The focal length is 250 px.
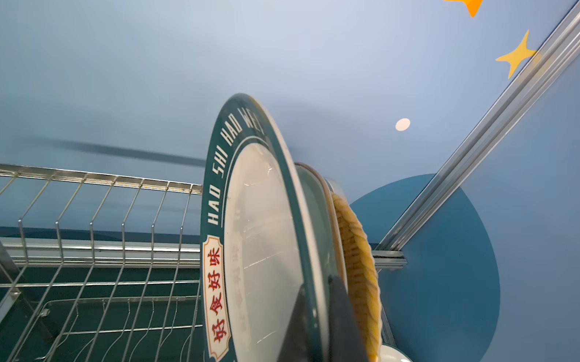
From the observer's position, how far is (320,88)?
0.338m

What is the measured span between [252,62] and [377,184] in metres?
0.336

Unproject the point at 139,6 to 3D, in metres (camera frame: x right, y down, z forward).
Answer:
(-0.156, -0.170, 0.254)

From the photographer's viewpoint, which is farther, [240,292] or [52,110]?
[52,110]

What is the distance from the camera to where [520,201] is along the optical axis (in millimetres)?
380

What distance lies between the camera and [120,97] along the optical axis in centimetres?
32.1

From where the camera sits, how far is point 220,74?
311mm

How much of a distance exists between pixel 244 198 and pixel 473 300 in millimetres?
497

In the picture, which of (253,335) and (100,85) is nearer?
(253,335)

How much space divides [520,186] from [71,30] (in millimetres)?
643

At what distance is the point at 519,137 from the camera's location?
379 mm

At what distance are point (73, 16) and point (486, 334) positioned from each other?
2.373 feet

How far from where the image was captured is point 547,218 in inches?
13.71

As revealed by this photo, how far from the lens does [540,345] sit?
1.182 feet

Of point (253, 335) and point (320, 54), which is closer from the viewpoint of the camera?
point (253, 335)

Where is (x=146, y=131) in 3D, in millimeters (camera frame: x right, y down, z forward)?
(-198, -67, 359)

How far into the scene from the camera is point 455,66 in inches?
13.25
